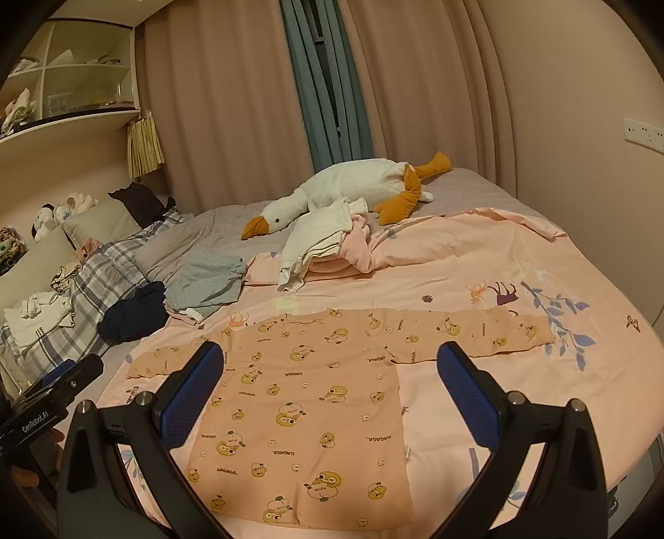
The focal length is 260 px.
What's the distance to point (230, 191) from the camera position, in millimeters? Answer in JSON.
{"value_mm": 1501}

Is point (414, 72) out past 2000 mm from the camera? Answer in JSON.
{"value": false}

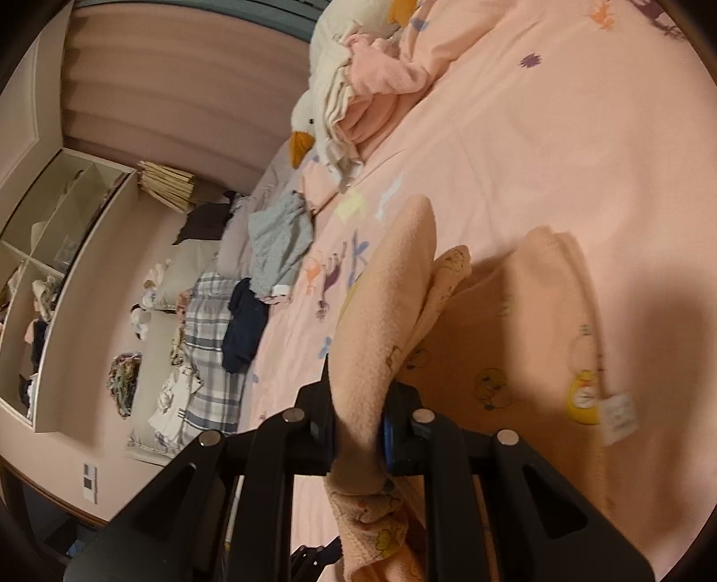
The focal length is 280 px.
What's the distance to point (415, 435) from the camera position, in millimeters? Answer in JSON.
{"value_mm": 71}

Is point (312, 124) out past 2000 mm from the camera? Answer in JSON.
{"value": false}

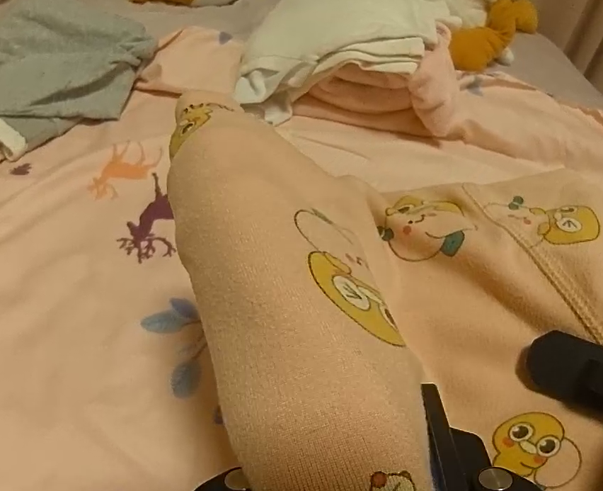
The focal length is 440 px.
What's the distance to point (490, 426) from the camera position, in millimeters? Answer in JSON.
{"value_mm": 112}

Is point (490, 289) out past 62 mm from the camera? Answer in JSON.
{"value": true}

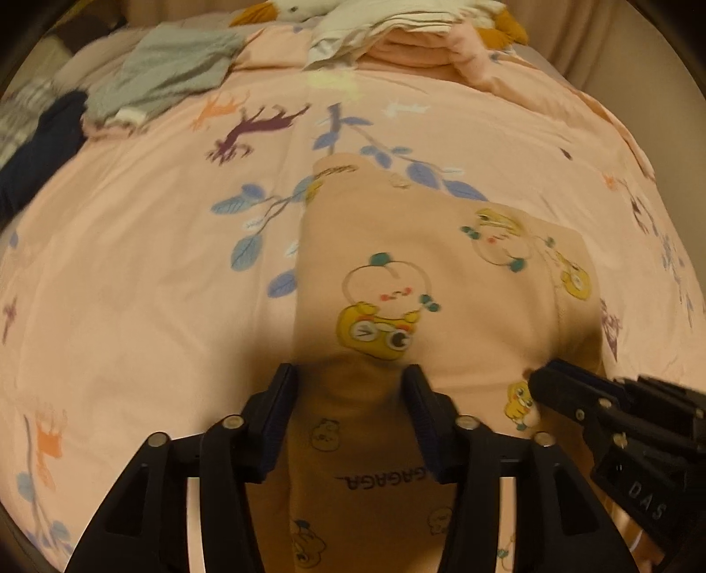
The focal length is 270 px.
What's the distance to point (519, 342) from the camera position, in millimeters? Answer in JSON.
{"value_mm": 117}

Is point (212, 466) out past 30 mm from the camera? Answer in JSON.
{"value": true}

